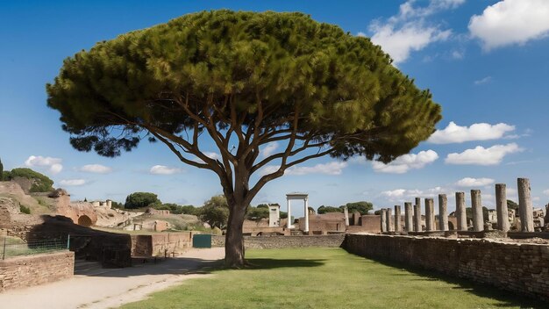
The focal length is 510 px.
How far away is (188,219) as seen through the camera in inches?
2340

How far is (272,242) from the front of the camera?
121ft

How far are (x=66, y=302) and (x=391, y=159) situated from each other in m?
14.5

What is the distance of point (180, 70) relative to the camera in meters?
14.9

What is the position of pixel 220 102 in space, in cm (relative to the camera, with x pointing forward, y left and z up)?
(1831, 195, 189)

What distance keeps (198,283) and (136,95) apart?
6336 mm

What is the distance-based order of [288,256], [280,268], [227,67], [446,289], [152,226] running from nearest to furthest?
[446,289]
[227,67]
[280,268]
[288,256]
[152,226]

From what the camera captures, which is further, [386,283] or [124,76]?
[124,76]

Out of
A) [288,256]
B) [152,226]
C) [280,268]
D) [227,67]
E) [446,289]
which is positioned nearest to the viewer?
[446,289]

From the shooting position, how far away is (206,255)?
27734 mm

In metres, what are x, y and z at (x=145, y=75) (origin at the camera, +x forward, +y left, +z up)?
(14.98, 3.83, 2.32)

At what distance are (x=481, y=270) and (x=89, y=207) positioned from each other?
3526cm

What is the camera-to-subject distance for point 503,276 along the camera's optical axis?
1010cm

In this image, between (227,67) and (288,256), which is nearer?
(227,67)

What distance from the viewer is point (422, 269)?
51.1 ft

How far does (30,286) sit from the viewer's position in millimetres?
11836

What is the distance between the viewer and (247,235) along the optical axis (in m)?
41.1

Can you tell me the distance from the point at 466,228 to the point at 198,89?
18.4 meters

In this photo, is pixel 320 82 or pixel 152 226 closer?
pixel 320 82

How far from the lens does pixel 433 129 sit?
2012 cm

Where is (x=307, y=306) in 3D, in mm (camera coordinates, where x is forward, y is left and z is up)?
(8688, -564, -2611)

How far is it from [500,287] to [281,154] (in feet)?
34.0

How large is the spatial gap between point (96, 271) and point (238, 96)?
7.39m
